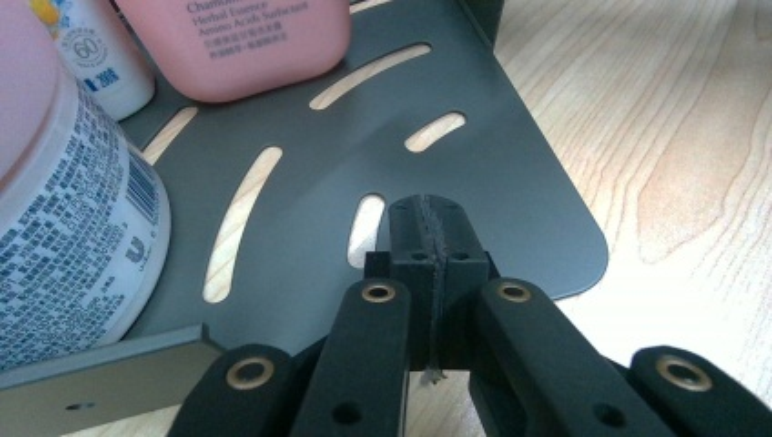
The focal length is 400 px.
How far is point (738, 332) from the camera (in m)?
0.10
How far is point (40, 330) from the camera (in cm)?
8.0
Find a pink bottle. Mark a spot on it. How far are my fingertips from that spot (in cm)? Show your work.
Where the fingertips would meet: pixel (419, 244), depth ~ 11.4 cm
Pink bottle: pixel (233, 50), depth ~ 13.1 cm
Ahead = object depth - fingertip depth = 13.1 - 11.4 = 1.7 cm
Right of the fingertips ~ -6.0 cm
Down from the fingertips ~ -6.3 cm
Total distance = sqrt(ahead**2 + right**2 + down**2) = sqrt(1.7**2 + (-6.0)**2 + (-6.3)**2) = 8.9 cm
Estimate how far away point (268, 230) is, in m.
0.12
